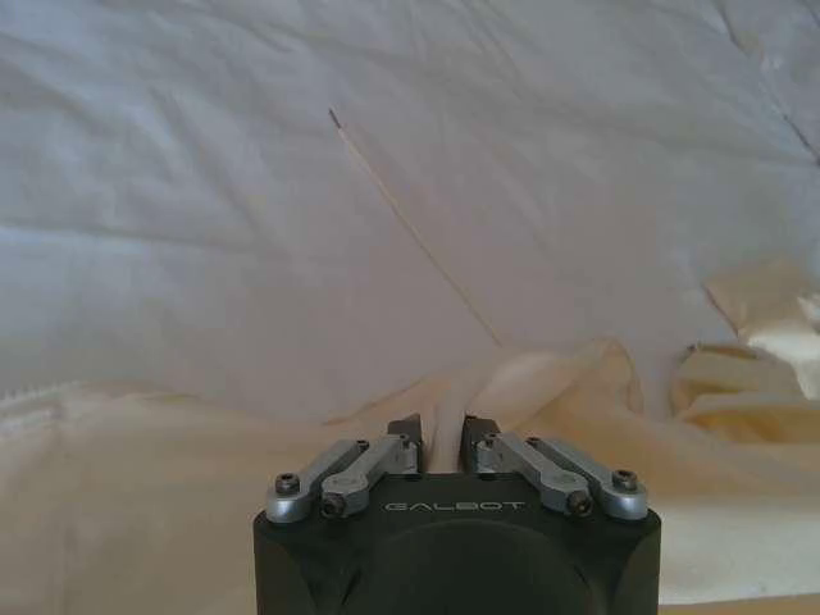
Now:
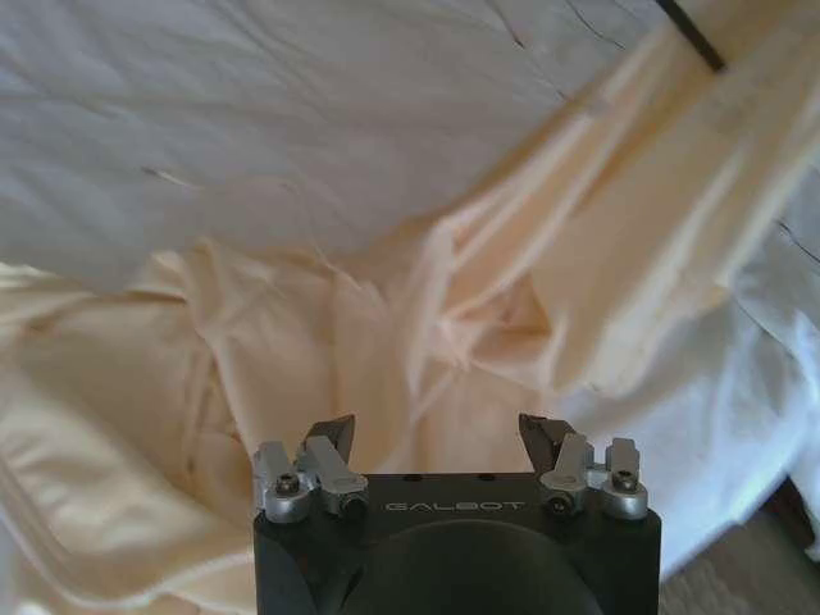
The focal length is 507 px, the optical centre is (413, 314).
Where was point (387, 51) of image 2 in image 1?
[598, 33]
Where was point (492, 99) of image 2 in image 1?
[713, 112]
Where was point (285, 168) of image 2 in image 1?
[474, 152]
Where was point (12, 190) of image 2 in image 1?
[152, 119]
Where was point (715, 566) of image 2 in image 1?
out of view
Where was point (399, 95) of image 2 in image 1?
[608, 87]
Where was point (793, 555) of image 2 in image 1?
out of view
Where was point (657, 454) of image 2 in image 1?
out of view
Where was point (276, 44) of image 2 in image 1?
[476, 0]
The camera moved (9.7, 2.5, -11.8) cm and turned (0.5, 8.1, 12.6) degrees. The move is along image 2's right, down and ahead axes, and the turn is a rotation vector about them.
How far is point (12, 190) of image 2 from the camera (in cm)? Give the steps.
In image 1: (152, 119)
Lens distortion: small
Corrected for the turn = (152, 119) rotated by (-0.5, -8.1, -12.6) degrees = (14, 181)
Parallax in y = 181 - 190 = -9 px, too small to triangulate
Estimated depth ~ 38.6 cm
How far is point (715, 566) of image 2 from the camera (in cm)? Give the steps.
In image 1: out of view, so can't triangulate
Estimated depth ~ 110.7 cm
